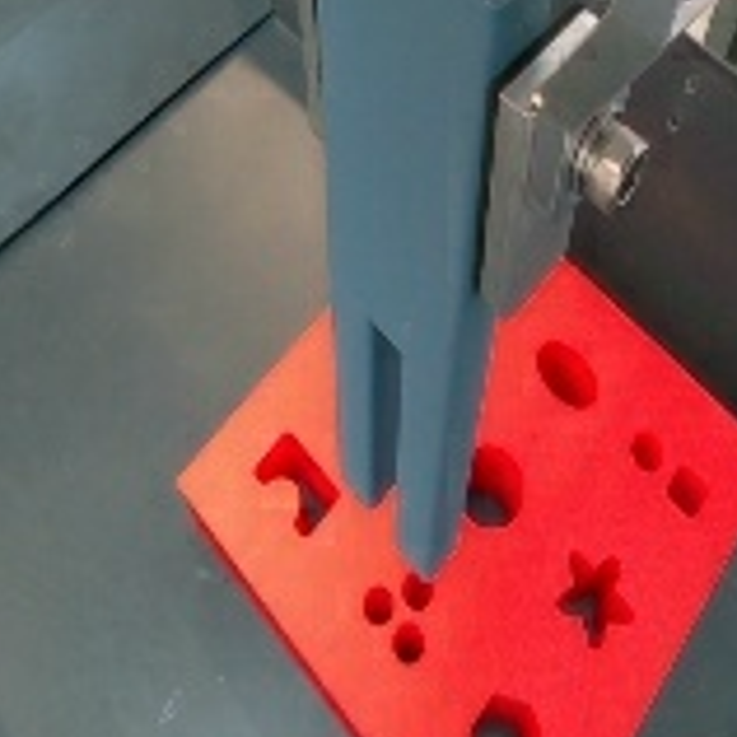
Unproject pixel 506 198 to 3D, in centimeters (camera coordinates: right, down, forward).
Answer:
(2.2, -2.1, 11.5)

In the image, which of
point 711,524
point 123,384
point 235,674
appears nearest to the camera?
point 711,524

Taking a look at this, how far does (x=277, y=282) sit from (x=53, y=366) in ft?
0.49

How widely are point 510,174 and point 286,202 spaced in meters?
0.42

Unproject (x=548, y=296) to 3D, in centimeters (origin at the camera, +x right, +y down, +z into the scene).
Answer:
(10.6, -3.2, 42.7)

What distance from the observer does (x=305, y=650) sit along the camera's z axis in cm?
35.8

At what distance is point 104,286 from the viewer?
0.49m

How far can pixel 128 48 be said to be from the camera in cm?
53.5

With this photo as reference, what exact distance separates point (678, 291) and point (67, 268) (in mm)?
399

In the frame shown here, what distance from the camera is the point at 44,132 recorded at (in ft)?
1.68

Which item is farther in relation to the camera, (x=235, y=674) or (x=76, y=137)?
(x=76, y=137)

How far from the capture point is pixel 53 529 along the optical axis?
1.424ft

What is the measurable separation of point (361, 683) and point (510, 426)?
0.13m

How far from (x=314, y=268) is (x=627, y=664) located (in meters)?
0.27

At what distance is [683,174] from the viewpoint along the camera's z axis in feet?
1.31

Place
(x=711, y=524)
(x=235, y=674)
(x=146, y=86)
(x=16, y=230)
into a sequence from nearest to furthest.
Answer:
(x=711, y=524)
(x=235, y=674)
(x=16, y=230)
(x=146, y=86)

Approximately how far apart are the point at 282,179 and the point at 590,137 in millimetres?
438

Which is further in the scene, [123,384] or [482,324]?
[123,384]

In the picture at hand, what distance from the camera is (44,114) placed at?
51.0 cm

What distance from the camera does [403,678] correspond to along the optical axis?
0.35m

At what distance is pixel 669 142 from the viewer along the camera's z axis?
399mm

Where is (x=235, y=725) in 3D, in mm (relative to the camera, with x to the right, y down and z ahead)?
(-70, 141, 393)

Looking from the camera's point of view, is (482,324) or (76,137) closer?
(482,324)
